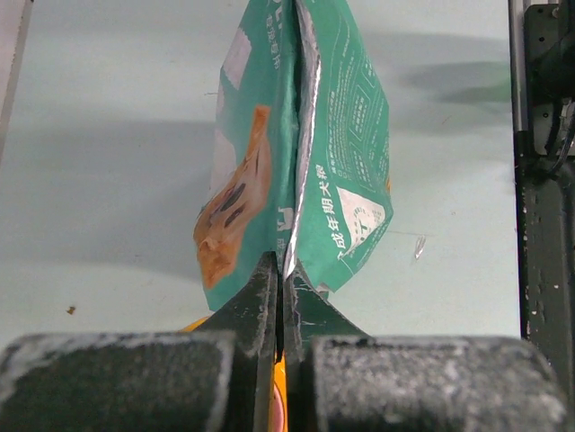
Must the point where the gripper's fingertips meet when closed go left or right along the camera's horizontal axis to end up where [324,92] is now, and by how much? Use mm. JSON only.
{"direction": "right", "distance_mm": 22}

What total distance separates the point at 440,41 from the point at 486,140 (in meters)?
0.147

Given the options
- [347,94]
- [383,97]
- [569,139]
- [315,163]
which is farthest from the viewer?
[569,139]

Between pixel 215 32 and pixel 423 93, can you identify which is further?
pixel 215 32

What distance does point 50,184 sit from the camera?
0.546 m

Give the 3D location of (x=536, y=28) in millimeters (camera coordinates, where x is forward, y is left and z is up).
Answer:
(480, -313, 235)

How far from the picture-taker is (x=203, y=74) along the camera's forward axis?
0.546 meters

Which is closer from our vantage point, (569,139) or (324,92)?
(324,92)

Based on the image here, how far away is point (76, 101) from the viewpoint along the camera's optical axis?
1.859ft

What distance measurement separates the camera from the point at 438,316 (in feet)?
1.458

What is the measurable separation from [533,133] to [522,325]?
22.5cm

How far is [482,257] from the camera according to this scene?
0.450 m

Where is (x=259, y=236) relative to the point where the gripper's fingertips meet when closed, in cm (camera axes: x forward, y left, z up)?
(0.4, 0.9, 1.0)

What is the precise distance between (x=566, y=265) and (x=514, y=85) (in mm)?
228

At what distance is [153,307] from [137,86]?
1.027 ft

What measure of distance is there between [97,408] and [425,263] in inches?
18.30

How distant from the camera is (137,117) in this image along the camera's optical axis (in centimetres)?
54.7

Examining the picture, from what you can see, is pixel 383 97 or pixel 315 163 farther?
pixel 383 97

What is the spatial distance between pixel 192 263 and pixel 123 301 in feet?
0.341

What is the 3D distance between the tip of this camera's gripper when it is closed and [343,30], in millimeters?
152

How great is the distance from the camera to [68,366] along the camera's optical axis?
32 millimetres

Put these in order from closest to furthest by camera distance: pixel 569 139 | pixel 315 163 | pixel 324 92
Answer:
1. pixel 315 163
2. pixel 324 92
3. pixel 569 139

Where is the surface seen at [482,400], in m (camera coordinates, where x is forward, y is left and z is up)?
(0.030, -0.016, -0.015)

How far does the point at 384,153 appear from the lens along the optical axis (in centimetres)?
29.3

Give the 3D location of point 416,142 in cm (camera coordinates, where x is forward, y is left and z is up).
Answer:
(48.6, -16.2, 9.2)

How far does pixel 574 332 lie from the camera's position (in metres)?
0.420

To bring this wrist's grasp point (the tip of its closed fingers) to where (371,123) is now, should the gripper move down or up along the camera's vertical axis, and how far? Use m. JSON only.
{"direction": "up", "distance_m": 0.082}
